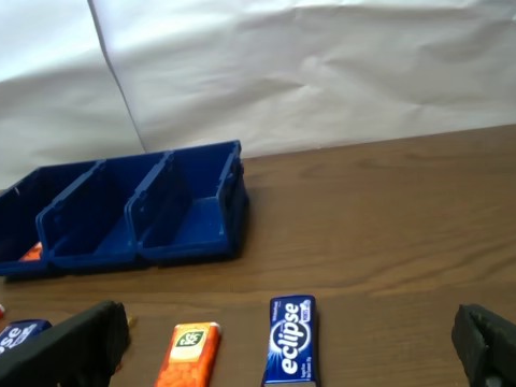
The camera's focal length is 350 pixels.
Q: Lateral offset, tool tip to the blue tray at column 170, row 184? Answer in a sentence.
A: The horizontal offset in the image from the tool tip to the blue tray at column 170, row 184 is 16.3 centimetres to the left.
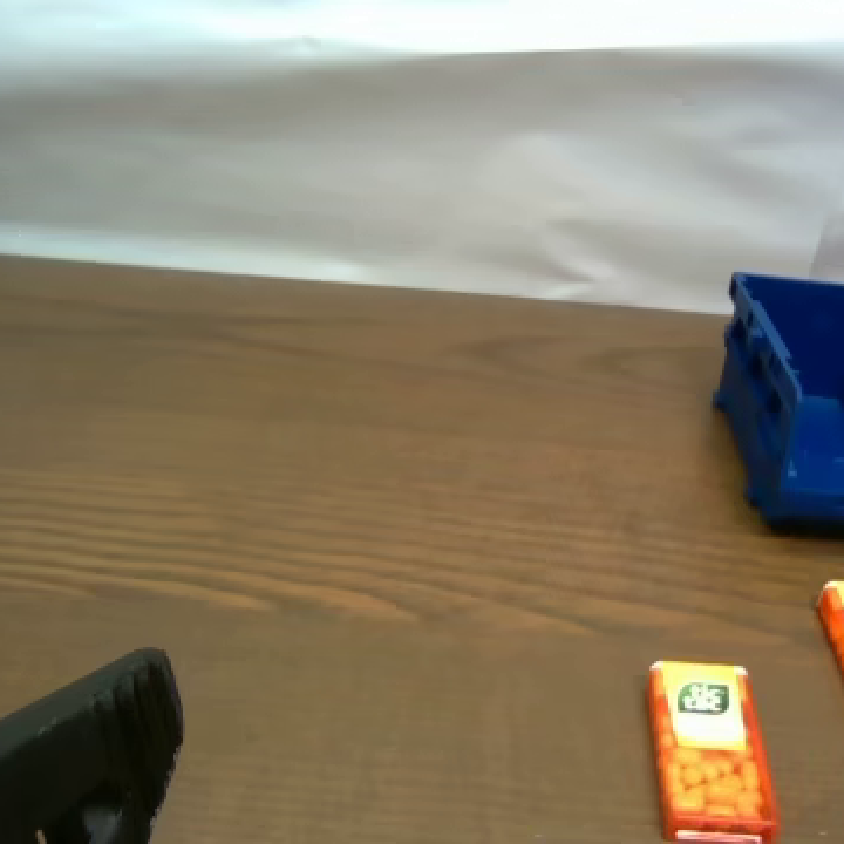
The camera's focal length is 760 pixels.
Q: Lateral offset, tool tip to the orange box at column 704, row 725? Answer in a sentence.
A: The horizontal offset in the image from the tool tip to the orange box at column 704, row 725 is 5.5 centimetres to the right.
